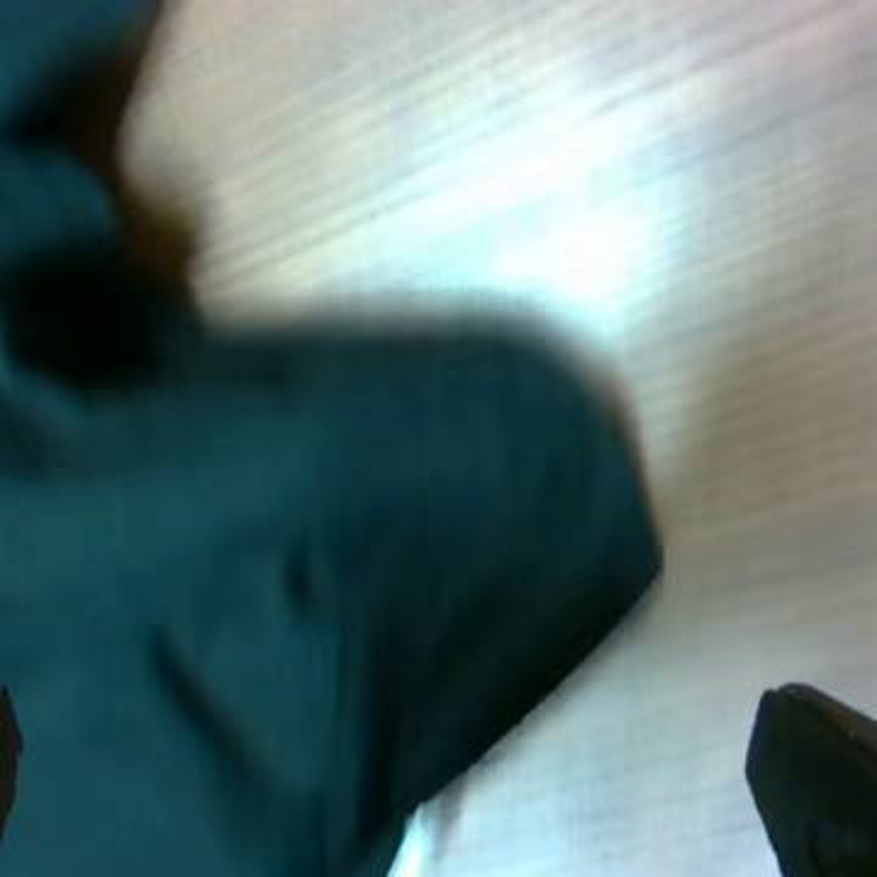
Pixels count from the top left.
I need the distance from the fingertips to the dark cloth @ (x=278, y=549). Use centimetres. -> I estimate 9.8 centimetres.
